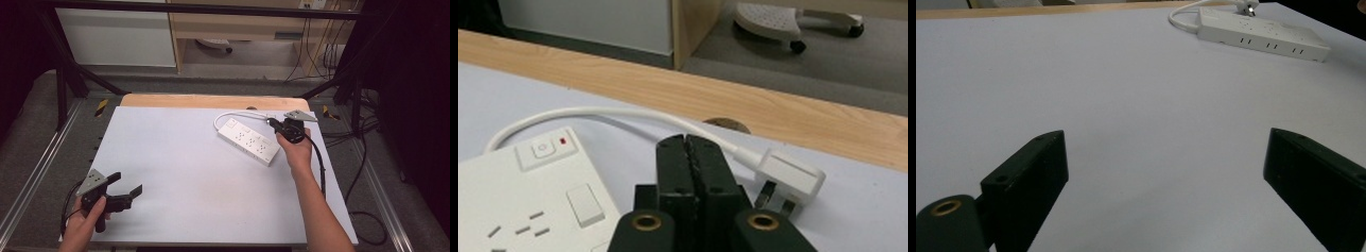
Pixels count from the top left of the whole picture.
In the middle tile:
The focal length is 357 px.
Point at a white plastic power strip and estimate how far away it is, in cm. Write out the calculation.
Position in the image: (529, 216)
Endpoints: (458, 248), (599, 179)
Apparent span = √((599 − 458)² + (248 − 179)²) = 157 px
Physical span ≈ 8.3 cm
Depth = focal length × physical span ÷ apparent span = 357 × 8.3 ÷ 157 = 18.9 cm
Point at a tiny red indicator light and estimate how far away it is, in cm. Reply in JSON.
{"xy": [563, 141], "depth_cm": 24.2}
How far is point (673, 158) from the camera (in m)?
0.10
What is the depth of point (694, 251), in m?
0.08
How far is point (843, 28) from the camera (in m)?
1.78
